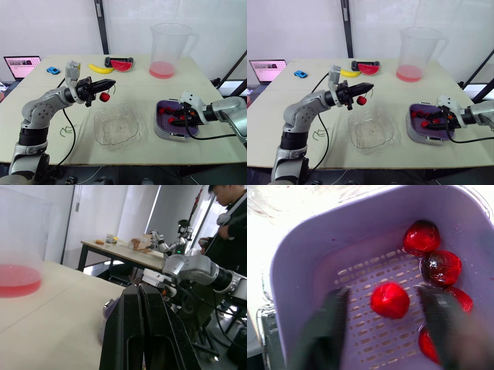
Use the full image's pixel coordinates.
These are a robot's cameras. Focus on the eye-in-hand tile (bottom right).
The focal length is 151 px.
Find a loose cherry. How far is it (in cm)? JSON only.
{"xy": [390, 300], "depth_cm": 11.2}
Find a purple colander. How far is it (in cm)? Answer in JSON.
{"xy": [304, 262], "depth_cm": 12.5}
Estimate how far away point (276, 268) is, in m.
0.097
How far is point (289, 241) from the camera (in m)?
0.100
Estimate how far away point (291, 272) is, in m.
0.111
